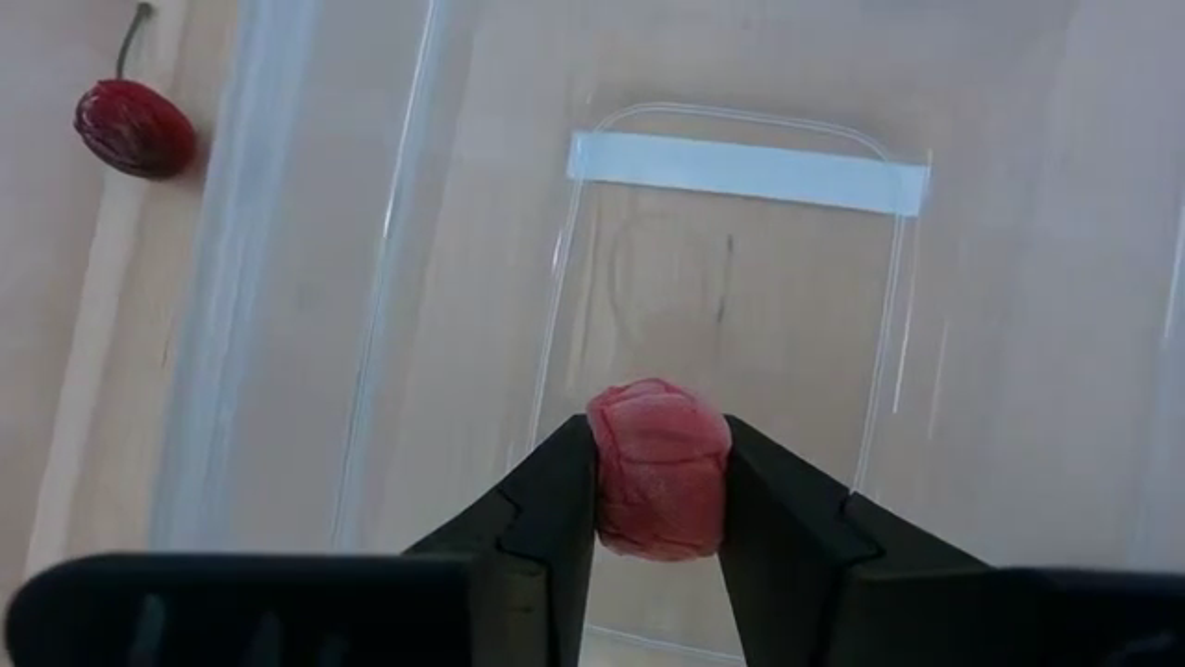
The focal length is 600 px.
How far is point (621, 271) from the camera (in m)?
0.145
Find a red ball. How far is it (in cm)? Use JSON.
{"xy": [660, 465], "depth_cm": 9.2}
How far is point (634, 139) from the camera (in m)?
0.146
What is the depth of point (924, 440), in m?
0.136
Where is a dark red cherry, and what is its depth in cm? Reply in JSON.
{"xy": [136, 126], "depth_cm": 14.1}
